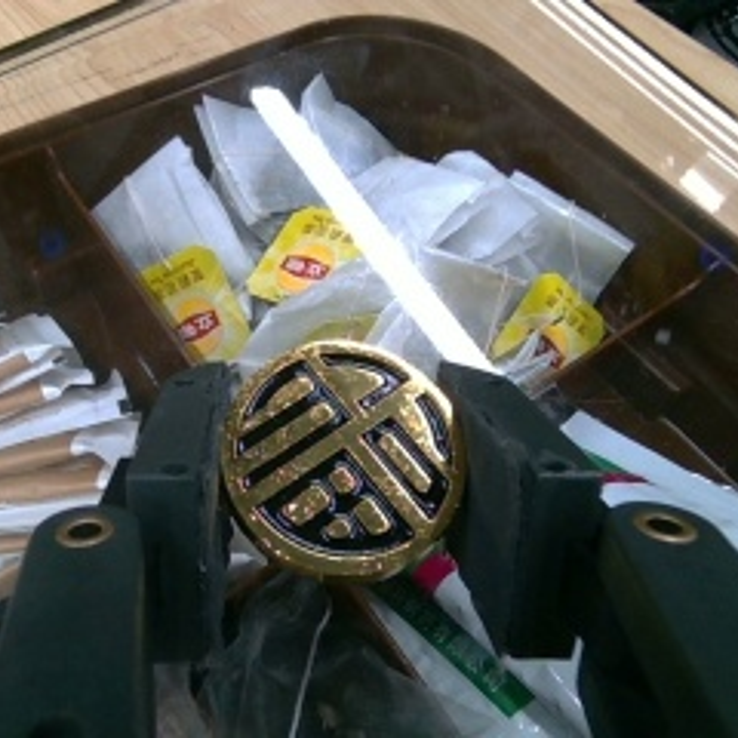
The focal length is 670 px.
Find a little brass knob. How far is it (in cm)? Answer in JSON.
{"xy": [342, 444], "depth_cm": 9.1}
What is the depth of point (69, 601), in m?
0.058
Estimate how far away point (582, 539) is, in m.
0.073
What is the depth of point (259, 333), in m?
0.154
